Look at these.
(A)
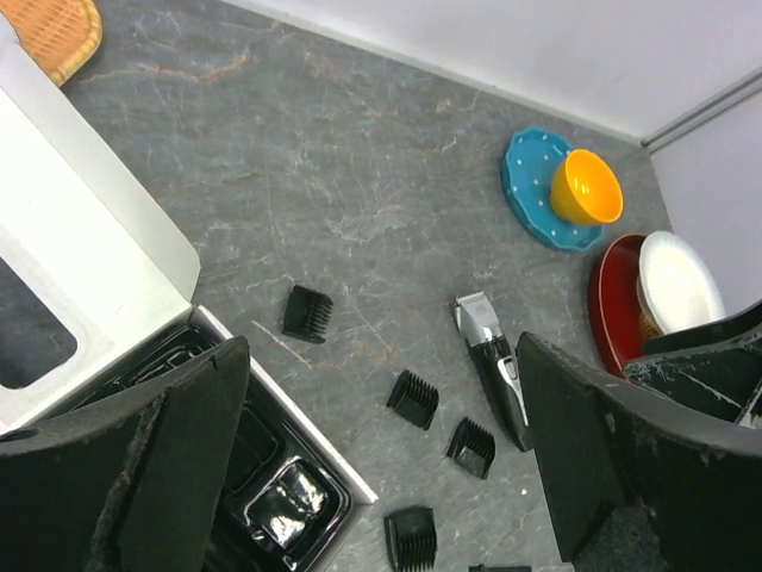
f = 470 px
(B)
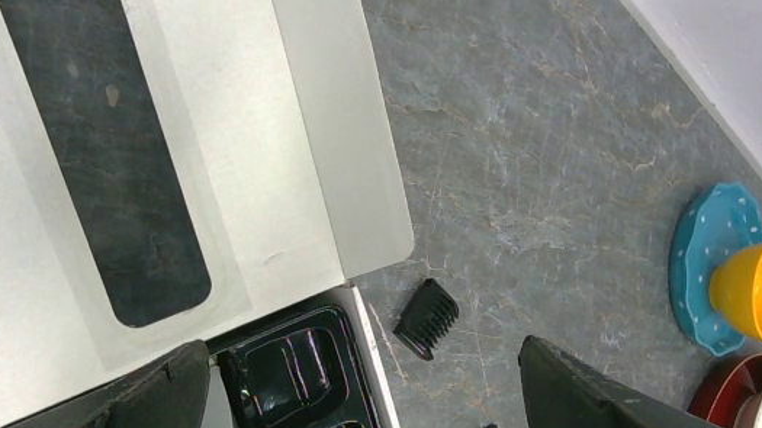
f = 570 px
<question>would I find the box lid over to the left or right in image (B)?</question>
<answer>left</answer>
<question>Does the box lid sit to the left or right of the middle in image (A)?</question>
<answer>left</answer>
